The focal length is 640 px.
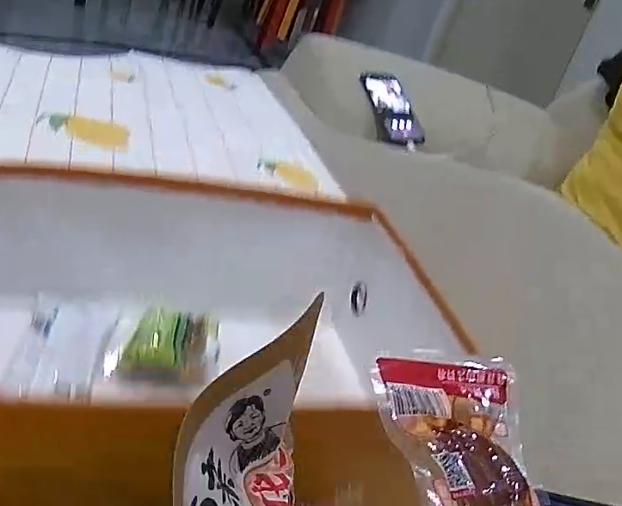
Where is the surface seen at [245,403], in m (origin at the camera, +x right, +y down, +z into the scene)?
(-0.015, 0.034, 0.141)

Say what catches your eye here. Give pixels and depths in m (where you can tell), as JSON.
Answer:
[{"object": "beige sofa", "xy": [554, 288], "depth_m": 0.782}, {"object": "phone", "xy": [392, 107], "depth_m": 1.083}, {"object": "green-wrapped snack", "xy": [163, 344], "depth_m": 0.401}, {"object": "tan snack packet", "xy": [244, 486], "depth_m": 0.130}, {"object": "open orange box", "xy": [167, 469]}]

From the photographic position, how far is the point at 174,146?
0.751 metres

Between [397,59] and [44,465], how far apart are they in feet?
3.643

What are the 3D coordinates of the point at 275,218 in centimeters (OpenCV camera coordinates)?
(-2.6, -2.6, 47.7)

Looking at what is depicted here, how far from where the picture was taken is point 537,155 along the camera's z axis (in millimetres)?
1244

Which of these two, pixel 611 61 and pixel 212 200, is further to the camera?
pixel 611 61

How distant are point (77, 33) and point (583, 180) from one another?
2169 mm

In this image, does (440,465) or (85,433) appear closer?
(440,465)

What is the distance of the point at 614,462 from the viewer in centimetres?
53.8

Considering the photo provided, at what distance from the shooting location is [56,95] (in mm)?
788

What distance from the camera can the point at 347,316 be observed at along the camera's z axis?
1.721ft

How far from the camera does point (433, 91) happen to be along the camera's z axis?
3.857 ft

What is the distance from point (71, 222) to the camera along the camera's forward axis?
1.392 feet

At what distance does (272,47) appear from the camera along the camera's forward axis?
2884 mm

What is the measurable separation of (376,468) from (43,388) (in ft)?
0.682

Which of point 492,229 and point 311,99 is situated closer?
point 492,229

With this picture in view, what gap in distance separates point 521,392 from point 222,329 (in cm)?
28.8
